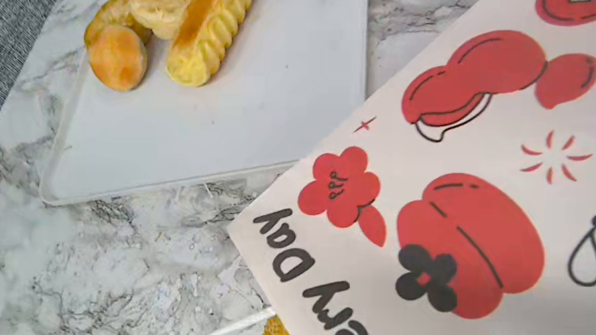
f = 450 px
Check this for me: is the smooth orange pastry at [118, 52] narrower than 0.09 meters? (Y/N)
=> Y
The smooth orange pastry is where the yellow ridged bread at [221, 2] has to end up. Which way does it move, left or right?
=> left
